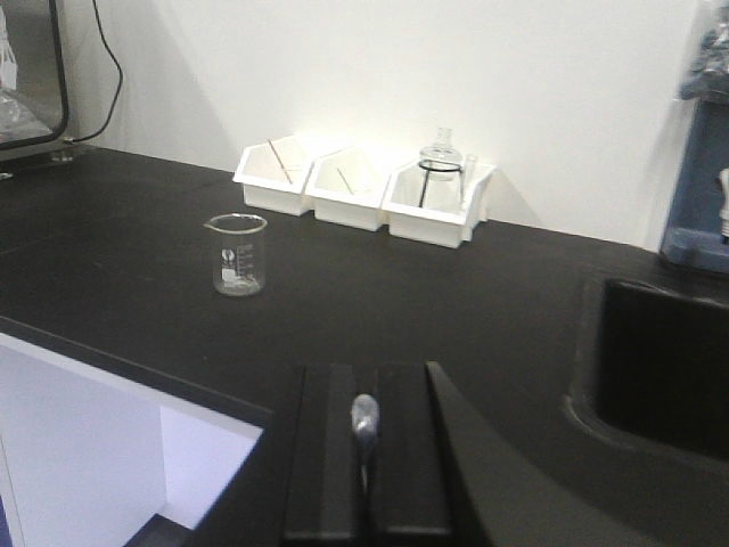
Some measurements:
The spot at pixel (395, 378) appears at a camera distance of 4.2 in.
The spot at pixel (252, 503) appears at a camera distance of 3.2 in.
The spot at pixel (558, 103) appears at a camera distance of 41.2 in.
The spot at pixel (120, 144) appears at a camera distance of 59.7 in.
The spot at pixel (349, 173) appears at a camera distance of 46.6 in.
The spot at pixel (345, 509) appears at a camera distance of 3.1 in.
